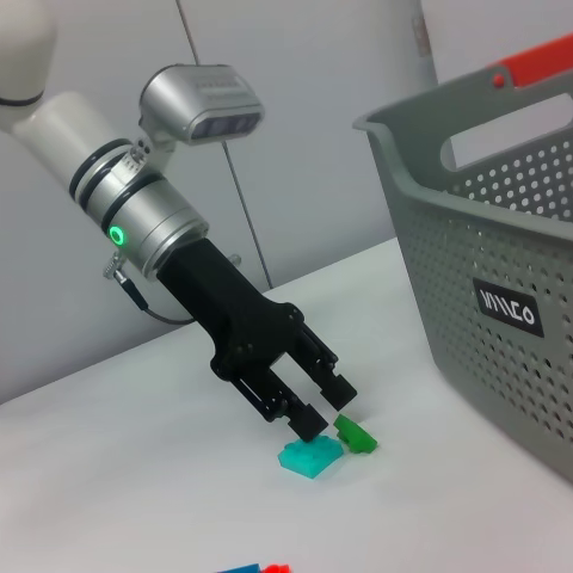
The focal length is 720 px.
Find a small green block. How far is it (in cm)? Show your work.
Location: (358, 441)
Opposite edges: (335, 421), (370, 451)
Apparent size = √((370 - 335)² + (451 - 421)²) = 46 px
Physical size ≈ 3.2 cm
Distance = focal length · physical size / apparent size = 720 · 3.2 / 46 = 50.1 cm
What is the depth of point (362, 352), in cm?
62.2
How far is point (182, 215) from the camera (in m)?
0.491
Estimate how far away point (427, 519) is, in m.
0.406
